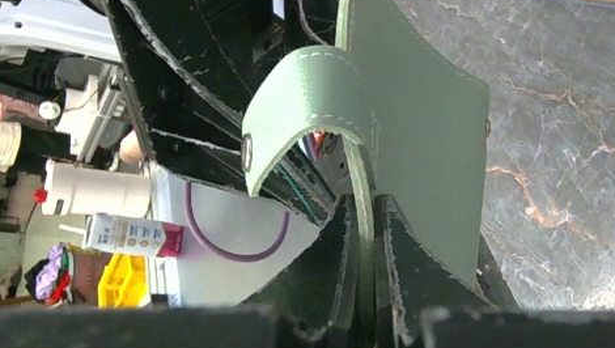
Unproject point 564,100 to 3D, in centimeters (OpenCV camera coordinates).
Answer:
(17.4, -5.0, 36.2)

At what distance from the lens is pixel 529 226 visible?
0.372m

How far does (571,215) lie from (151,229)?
2.105 feet

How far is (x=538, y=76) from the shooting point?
38.4 cm

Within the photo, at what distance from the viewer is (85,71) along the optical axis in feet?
4.860

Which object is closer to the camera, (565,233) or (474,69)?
(565,233)

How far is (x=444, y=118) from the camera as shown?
17.8 centimetres

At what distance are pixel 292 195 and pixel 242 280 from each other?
503mm

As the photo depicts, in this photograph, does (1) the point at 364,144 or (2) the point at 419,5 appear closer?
(1) the point at 364,144

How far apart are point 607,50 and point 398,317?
33.9 cm

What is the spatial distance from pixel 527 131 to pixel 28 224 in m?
5.914

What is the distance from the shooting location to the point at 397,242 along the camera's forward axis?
10.4 cm

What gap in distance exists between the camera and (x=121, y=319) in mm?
35

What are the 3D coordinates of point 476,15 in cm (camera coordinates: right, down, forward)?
(14.0, -13.1, 44.5)

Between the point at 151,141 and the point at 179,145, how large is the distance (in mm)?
12

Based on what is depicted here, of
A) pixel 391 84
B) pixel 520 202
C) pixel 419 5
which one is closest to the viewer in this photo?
pixel 391 84

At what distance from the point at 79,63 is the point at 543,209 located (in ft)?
4.472

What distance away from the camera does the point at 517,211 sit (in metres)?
0.382

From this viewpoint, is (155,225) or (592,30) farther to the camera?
(155,225)

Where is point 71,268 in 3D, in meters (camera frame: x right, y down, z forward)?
(-1.368, 0.550, 3.538)

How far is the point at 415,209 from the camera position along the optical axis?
16.7 centimetres

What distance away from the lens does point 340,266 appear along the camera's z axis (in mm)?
94

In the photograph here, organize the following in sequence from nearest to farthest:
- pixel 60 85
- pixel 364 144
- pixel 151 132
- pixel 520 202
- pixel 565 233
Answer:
pixel 364 144 < pixel 151 132 < pixel 565 233 < pixel 520 202 < pixel 60 85
